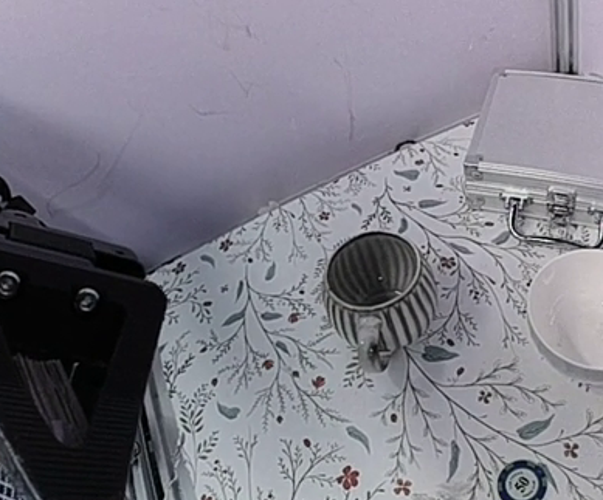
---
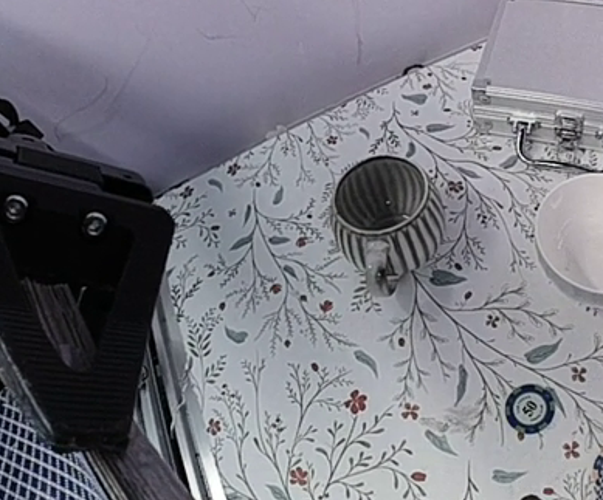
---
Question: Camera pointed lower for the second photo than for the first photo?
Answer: yes

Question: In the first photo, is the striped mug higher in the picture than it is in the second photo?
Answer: no

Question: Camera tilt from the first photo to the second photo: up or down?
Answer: down

